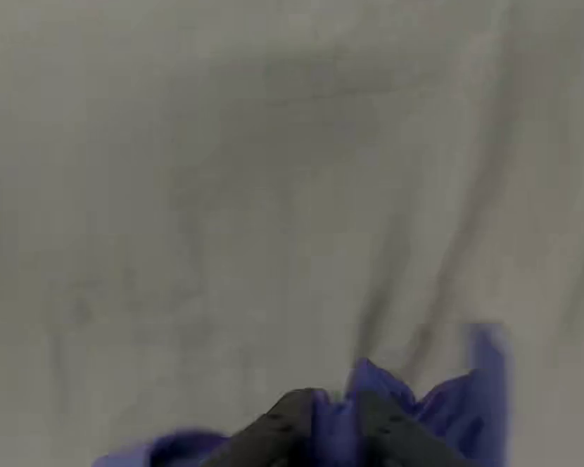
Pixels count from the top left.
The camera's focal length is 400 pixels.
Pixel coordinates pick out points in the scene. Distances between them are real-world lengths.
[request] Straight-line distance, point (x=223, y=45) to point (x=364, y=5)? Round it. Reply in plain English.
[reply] Around 0.07 metres, point to point.
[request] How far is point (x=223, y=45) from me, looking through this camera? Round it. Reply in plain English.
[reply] Around 0.18 metres.
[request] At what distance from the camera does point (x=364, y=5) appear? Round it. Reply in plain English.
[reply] It's roughly 0.18 metres from the lens.
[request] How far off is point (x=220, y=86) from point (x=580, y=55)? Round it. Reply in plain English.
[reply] I'd say 0.20 metres.
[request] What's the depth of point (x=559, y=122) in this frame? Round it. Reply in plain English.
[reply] 0.16 metres or so.
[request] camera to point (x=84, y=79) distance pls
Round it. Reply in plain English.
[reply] Somewhere near 0.18 metres.
